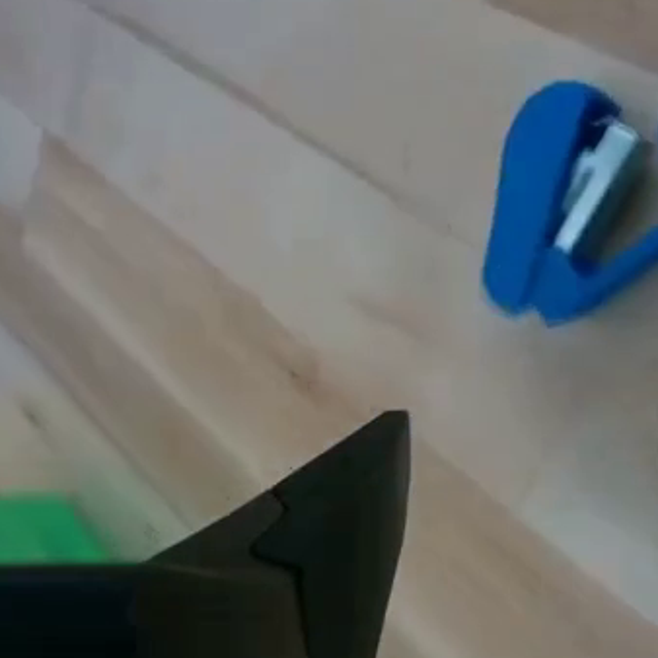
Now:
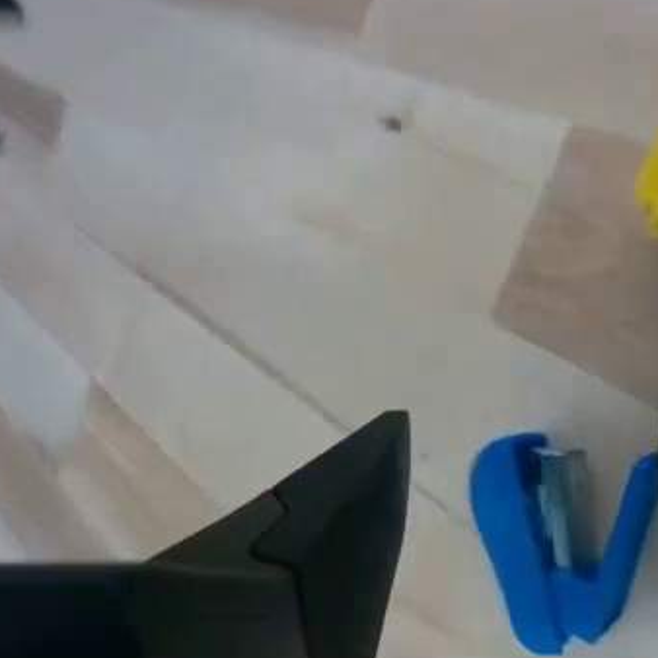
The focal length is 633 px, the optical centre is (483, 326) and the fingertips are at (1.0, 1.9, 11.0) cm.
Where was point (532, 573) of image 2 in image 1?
[530, 236]
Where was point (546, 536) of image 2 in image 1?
[562, 209]
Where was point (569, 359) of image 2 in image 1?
[576, 38]
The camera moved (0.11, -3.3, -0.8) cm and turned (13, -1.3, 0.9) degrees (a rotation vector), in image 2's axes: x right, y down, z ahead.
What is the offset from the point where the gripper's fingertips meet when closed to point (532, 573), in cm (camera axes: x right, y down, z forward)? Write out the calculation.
Same point in image 1: (530, 236)
Lens distortion: small
Without the rotation = (530, 236) rotated by (-13, 1.3, -0.9) degrees = (544, 379)
Shift in y = 379 − 573 = -194 px
Pixels from centre = 379 − 326 = 53 px
Depth = (focal length × move down − pixels from centre × move ahead) ÷ shift = (633 × (-3.3) − 53 × (-0.8)) ÷ (-194) = (-2088.9 − (-42.4)) ÷ (-194) = -2046.5 ÷ (-194) = 10.5 cm
Right of the camera = (x − centre x) × depth ÷ focal length = (532 − 483) × 10.5 ÷ 633 = 0.8 cm
Down from the camera = (y − centre y) × depth ÷ focal length = (573 − 326) × 10.5 ÷ 633 = 4.1 cm
Offset = (right, down, depth) − fingertips = (0.8, 4.1, 10.5) − (1.0, 1.9, 11.0) = (-0.2, 2.2, -0.5) cm
If I closed now, would that point be between the fingertips? no
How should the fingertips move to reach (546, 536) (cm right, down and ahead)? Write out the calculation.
Same point in image 1: (562, 209)
Lens distortion: small
Without the rotation = (562, 209) rotated by (-13, 1.3, -0.9) degrees = (575, 352)
Shift in y = 352 − 536 = -184 px
Pixels from centre = 352 − 326 = 26 px
Depth = (focal length × move down − pixels from centre × move ahead) ÷ shift = (633 × (-3.3) − 26 × (-0.8)) ÷ (-184) = (-2088.9 − (-20.8)) ÷ (-184) = -2068.1 ÷ (-184) = 11.2 cm
Right of the camera = (x − centre x) × depth ÷ focal length = (546 − 483) × 11.2 ÷ 633 = 1.1 cm
Down from the camera = (y − centre y) × depth ÷ focal length = (536 − 326) × 11.2 ÷ 633 = 3.7 cm
Offset = (right, down, depth) − fingertips = (1.1, 3.7, 11.2) − (1.0, 1.9, 11.0) = (0.1, 1.8, 0.2) cm
If I closed now, would that point be between the fingertips? maybe
